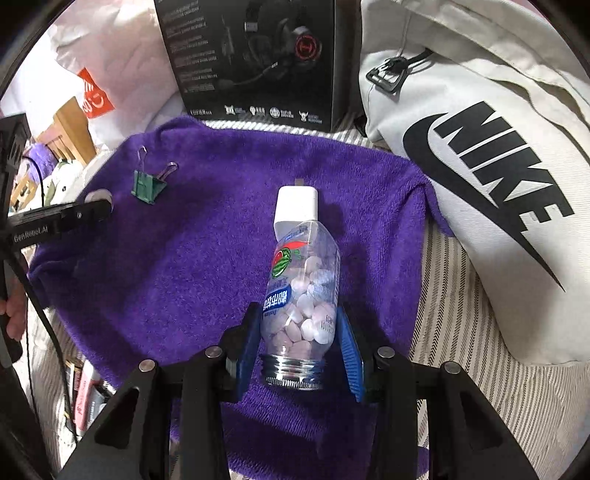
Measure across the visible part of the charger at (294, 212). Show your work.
Actual size ≈ 2.6 cm
Edge pixels: (275, 212), (318, 212)
Apparent size = 318 - 275 = 43 px
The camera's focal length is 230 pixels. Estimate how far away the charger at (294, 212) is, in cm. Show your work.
Depth = focal length * actual size / apparent size = 230 * 2.6 / 43 = 13.9 cm
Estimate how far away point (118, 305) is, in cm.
13.4
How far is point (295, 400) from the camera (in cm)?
10.5
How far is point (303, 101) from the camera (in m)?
0.197
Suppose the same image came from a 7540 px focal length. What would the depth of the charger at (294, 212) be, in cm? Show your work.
Depth = focal length * actual size / apparent size = 7540 * 2.6 / 43 = 455.9 cm
